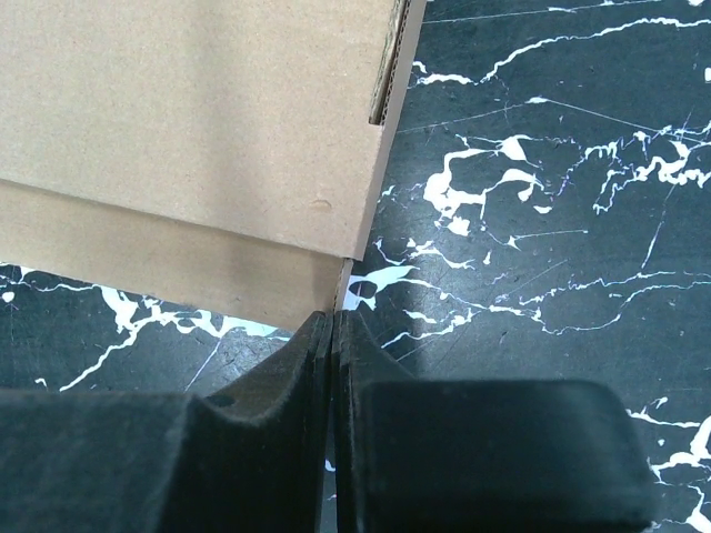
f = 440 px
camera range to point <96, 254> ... 16 cm
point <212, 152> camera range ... 13 cm
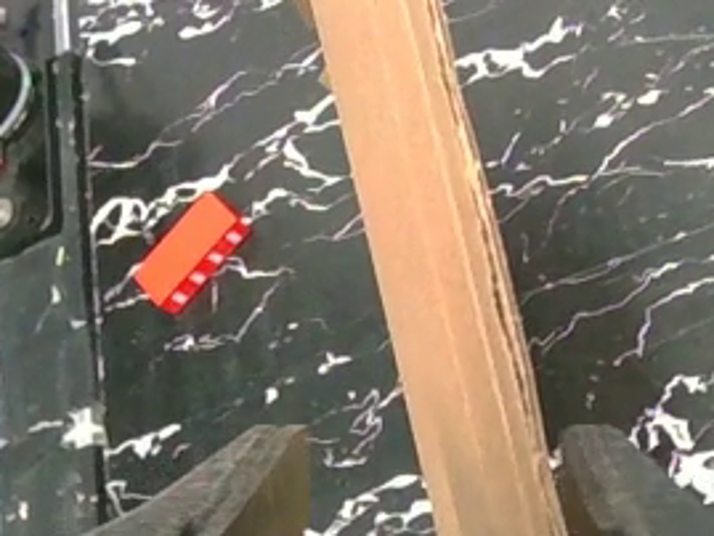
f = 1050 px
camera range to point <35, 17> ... 69 cm
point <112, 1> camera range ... 66 cm
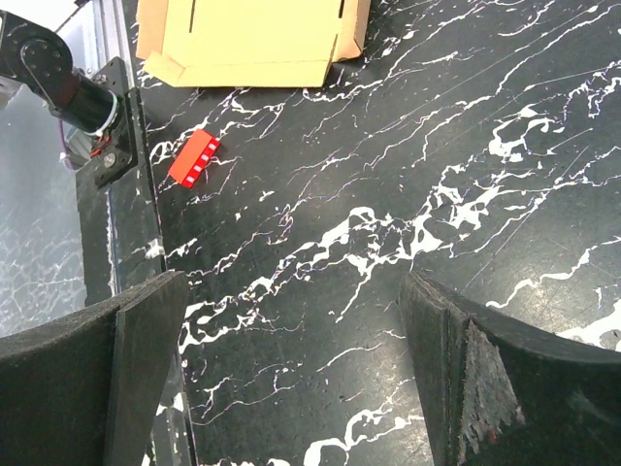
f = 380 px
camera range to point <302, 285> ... 31 cm
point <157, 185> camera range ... 43 cm
